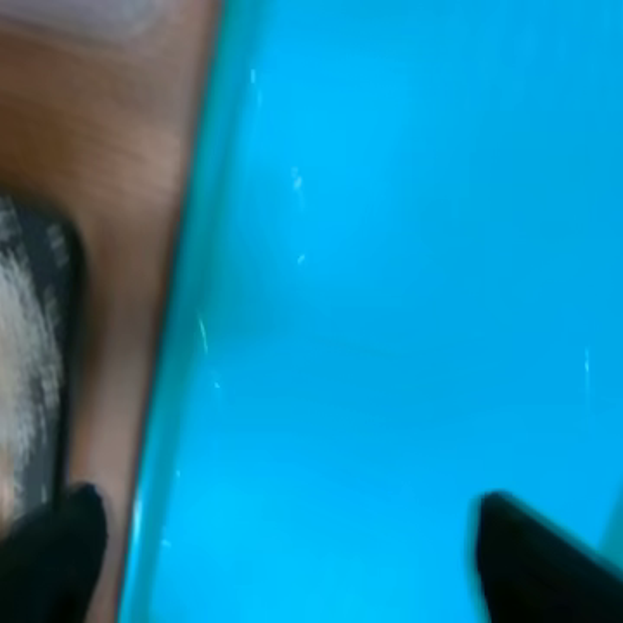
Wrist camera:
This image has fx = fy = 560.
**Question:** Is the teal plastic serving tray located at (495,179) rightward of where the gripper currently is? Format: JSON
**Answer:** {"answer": true}

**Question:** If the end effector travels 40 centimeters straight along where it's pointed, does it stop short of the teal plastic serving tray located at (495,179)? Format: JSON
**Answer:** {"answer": false}

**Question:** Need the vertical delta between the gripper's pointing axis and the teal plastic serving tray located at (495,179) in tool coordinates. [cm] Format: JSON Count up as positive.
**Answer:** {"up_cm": 1.3}

